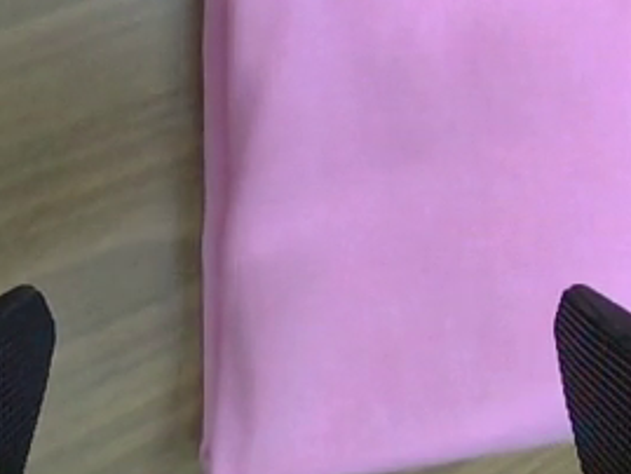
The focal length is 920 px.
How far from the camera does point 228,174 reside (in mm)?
203

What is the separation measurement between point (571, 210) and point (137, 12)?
0.113m

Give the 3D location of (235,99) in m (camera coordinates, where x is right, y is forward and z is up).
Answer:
(-0.017, 0.198, 0.030)

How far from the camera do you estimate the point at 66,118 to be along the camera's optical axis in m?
0.208

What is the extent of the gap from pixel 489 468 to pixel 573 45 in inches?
5.07

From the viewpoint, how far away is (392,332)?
0.222 meters

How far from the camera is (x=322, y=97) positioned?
20.3 centimetres

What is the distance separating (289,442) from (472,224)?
68 mm

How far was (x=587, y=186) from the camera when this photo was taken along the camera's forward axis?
0.223 metres

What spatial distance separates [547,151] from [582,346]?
94 millimetres

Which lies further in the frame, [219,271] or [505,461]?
[505,461]

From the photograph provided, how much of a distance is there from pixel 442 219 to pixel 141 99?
7.6 cm

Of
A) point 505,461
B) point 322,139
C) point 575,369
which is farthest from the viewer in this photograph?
point 505,461

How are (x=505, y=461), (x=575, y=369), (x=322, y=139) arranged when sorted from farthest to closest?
(x=505, y=461)
(x=322, y=139)
(x=575, y=369)

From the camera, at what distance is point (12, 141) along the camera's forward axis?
205 mm

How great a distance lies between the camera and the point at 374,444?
0.229 m

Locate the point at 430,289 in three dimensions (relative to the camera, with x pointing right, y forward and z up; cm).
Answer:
(2.8, 22.2, -1.2)

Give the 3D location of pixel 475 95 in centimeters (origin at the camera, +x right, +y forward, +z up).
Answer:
(3.8, 21.4, 3.3)

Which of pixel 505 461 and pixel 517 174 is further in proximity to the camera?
pixel 505 461

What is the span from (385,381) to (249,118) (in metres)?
0.073

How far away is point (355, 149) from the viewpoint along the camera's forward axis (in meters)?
0.209

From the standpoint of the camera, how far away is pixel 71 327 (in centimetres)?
22.0

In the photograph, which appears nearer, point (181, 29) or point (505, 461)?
point (181, 29)
